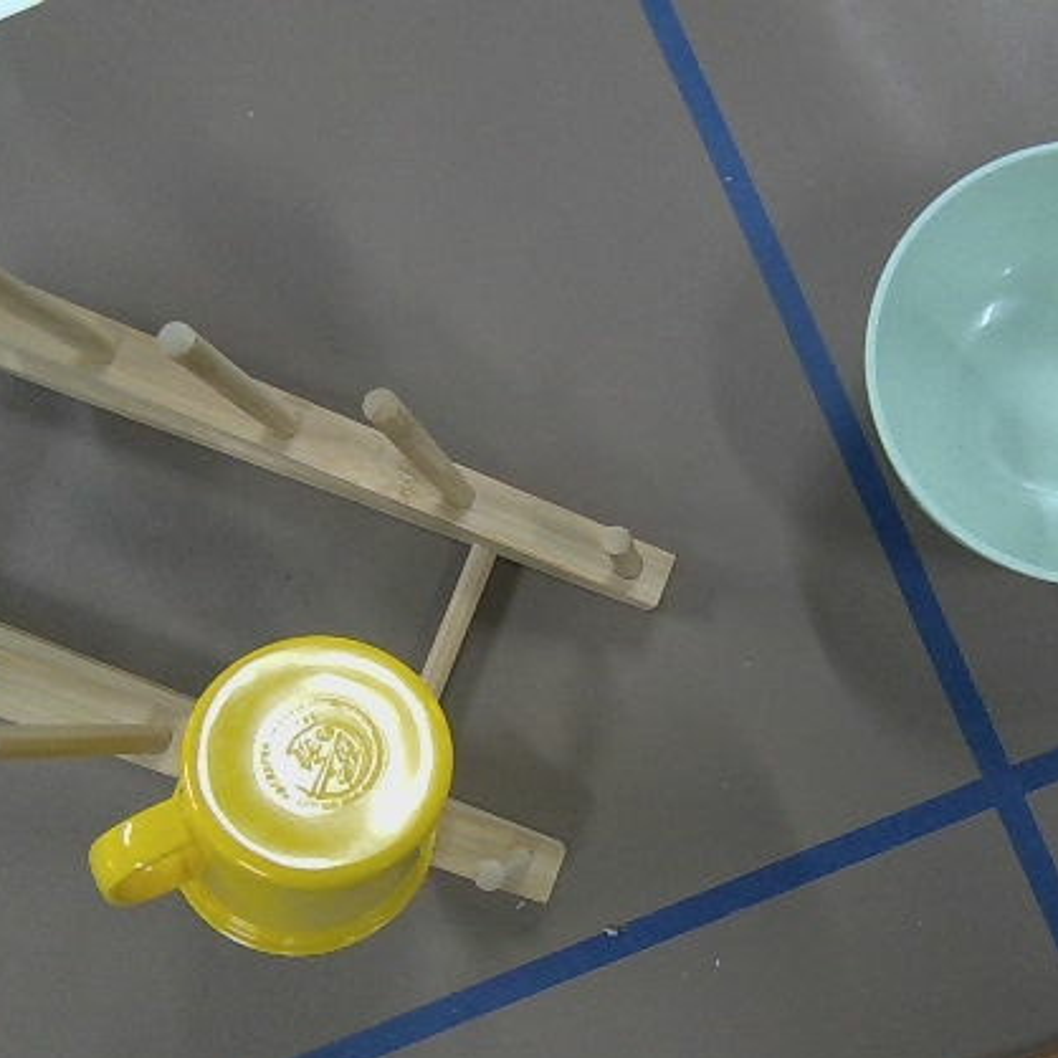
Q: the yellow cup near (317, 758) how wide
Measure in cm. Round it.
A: ~6 cm
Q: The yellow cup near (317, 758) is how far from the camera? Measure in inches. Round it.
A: ~12 in
